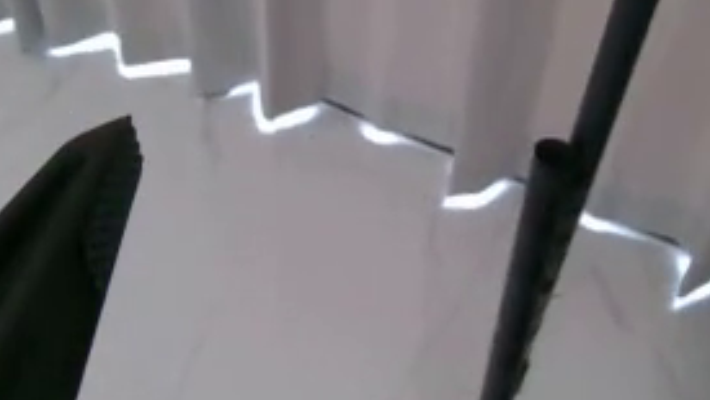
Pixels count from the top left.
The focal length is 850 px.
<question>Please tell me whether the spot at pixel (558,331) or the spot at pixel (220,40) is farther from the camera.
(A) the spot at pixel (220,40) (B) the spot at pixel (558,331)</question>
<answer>(A) the spot at pixel (220,40)</answer>
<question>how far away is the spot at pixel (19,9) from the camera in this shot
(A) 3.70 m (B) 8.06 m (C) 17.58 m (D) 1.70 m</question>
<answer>(D) 1.70 m</answer>
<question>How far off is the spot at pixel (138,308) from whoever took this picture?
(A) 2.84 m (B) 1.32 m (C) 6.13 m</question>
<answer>(B) 1.32 m</answer>
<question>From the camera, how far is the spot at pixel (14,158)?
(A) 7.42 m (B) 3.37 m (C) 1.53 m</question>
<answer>(C) 1.53 m</answer>
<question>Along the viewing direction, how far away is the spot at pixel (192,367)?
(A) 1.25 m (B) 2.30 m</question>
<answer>(A) 1.25 m</answer>
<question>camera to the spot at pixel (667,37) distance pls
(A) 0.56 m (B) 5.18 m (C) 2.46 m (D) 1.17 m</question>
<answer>(D) 1.17 m</answer>
